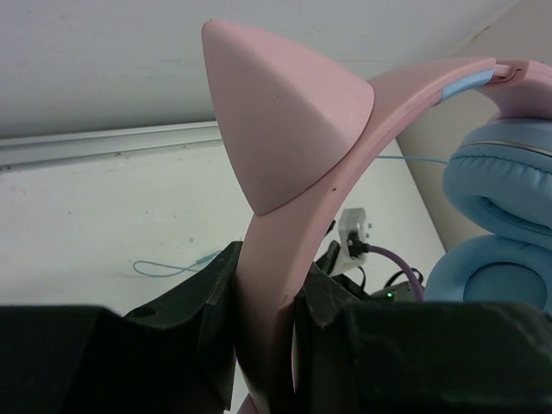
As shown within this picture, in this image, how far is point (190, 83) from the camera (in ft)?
1.806

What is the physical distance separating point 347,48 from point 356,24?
0.194ft

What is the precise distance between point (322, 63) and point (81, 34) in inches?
16.65

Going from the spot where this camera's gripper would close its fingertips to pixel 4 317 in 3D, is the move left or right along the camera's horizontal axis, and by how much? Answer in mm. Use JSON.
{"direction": "left", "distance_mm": 21}

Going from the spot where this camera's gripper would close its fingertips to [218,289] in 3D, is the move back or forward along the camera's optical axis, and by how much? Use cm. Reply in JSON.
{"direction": "back", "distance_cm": 5.8}

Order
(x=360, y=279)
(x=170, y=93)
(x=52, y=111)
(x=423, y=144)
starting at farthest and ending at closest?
(x=423, y=144) → (x=360, y=279) → (x=170, y=93) → (x=52, y=111)

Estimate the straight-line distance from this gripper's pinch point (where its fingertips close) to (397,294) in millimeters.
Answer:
248

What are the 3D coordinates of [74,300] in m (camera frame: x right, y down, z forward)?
(-0.274, 0.120, 0.449)

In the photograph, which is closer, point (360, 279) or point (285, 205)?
point (285, 205)

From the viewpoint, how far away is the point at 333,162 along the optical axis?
8.1 cm

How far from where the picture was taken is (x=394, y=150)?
0.897 meters

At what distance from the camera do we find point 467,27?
2.390ft

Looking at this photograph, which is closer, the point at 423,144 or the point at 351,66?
the point at 351,66

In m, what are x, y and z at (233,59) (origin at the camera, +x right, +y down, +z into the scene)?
(-0.012, -0.040, 0.088)

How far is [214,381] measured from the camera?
0.085m

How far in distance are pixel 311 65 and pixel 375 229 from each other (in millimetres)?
718

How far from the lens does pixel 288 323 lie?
0.092 meters

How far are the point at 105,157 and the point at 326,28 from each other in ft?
1.363

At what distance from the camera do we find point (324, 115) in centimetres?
8.0

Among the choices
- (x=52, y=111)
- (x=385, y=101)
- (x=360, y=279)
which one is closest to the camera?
(x=385, y=101)

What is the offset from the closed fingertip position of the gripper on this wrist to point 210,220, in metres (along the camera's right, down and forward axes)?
(-0.110, -0.001, 0.432)

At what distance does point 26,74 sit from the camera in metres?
0.412

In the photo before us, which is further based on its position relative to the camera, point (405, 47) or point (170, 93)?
point (405, 47)

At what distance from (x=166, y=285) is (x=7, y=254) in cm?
20.6

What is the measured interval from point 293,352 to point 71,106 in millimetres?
540

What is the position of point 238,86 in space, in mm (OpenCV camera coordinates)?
(-10, -33, 88)

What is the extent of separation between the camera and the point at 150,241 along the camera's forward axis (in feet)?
1.709
